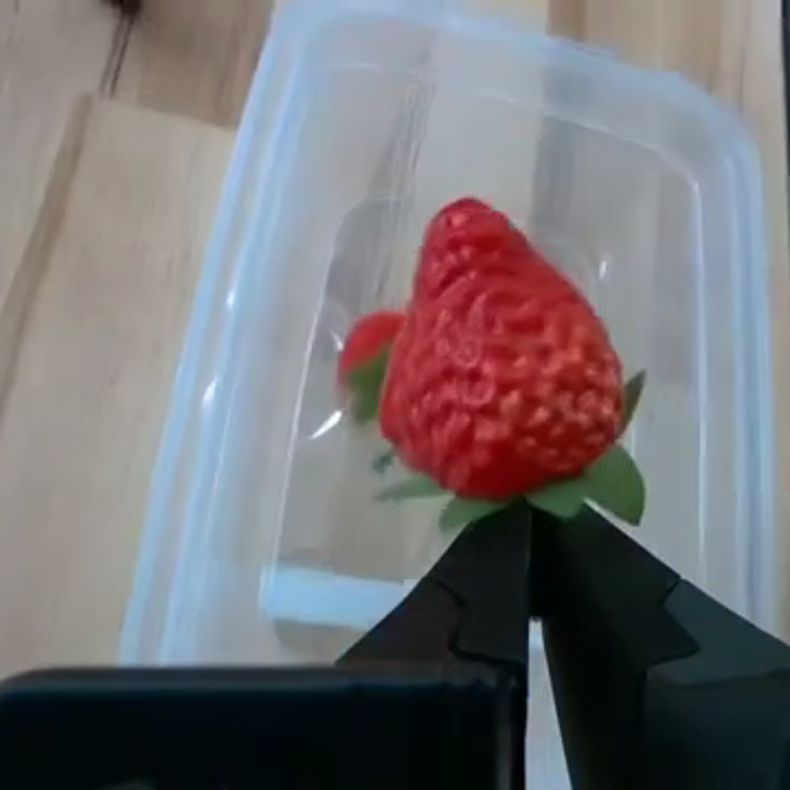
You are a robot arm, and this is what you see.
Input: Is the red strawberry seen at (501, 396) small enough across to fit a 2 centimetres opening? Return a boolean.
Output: False
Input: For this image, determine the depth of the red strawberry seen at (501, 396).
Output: Maybe 8.5 centimetres.
